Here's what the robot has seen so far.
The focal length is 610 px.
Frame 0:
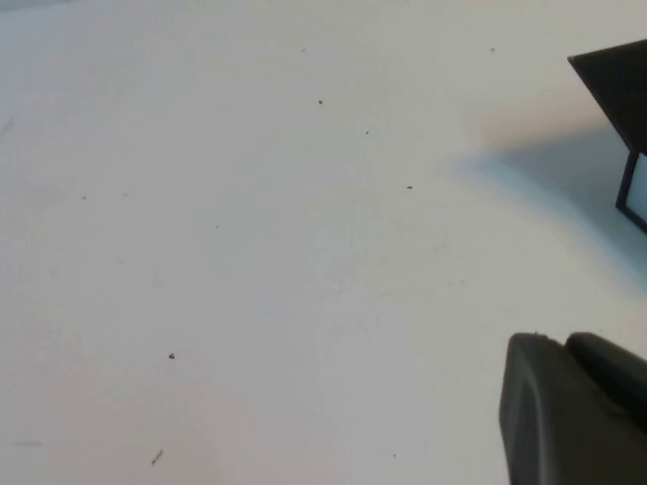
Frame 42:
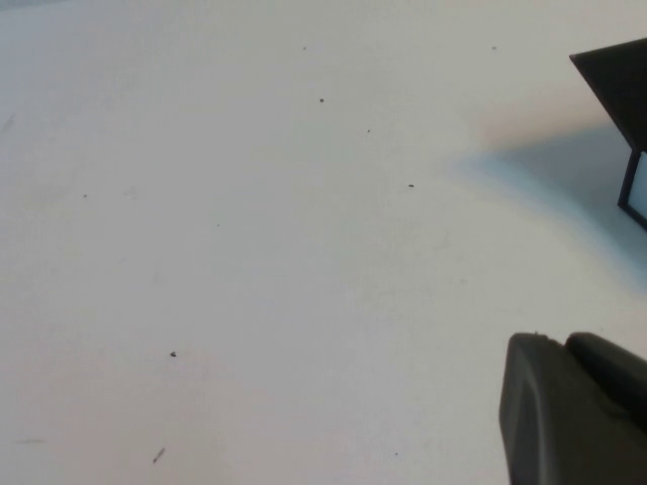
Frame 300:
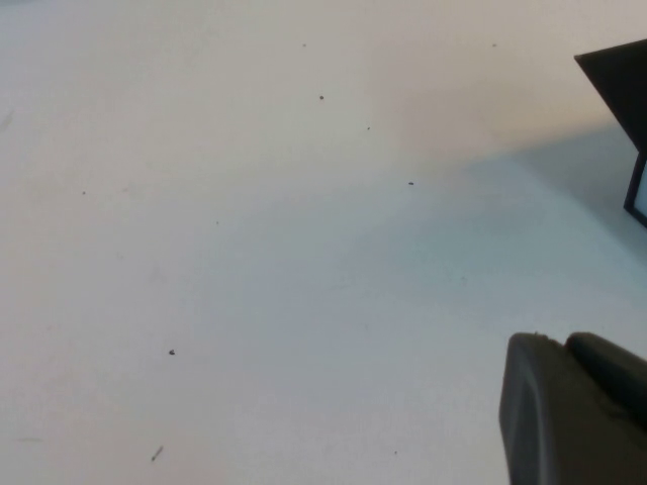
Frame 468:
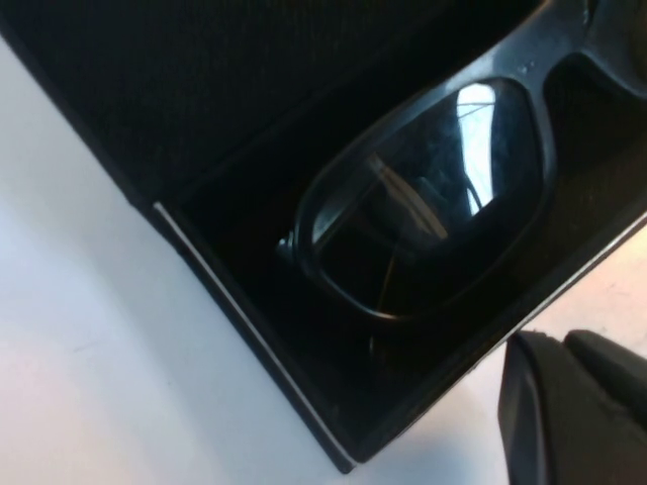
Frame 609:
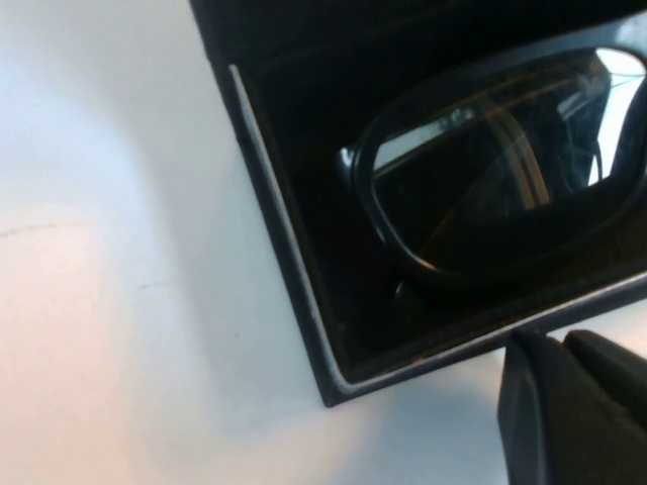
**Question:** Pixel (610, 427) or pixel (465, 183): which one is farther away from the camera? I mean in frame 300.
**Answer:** pixel (465, 183)

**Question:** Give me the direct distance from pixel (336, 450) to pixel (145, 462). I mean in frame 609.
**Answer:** ~0.044 meters

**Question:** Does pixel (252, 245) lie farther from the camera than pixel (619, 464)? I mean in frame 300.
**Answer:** yep

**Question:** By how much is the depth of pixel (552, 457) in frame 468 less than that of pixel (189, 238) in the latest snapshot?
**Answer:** 0.082 meters

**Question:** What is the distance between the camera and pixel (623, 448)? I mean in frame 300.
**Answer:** ~0.074 meters

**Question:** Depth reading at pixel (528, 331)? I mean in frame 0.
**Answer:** ~0.266 meters

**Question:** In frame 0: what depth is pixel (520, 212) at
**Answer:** ~0.321 meters

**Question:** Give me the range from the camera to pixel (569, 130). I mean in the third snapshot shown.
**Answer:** ~0.363 meters

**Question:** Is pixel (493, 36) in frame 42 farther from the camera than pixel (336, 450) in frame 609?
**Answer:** yep

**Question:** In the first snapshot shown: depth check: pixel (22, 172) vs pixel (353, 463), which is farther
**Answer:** pixel (22, 172)

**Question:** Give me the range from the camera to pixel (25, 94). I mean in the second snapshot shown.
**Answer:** ~0.496 meters

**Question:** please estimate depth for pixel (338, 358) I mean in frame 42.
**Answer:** ~0.272 meters

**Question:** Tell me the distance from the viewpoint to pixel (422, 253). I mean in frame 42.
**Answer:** ~0.310 meters

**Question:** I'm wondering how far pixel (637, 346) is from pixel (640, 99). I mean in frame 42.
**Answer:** ~0.134 meters

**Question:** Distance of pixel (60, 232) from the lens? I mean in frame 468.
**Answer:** ~0.165 meters

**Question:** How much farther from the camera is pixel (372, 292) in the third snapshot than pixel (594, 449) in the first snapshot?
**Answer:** 0.221 meters

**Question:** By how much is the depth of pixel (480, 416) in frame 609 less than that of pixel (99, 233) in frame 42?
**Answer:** 0.223 meters

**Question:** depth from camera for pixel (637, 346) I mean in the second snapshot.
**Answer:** ~0.252 meters

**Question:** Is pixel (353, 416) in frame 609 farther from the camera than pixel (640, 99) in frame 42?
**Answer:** nope

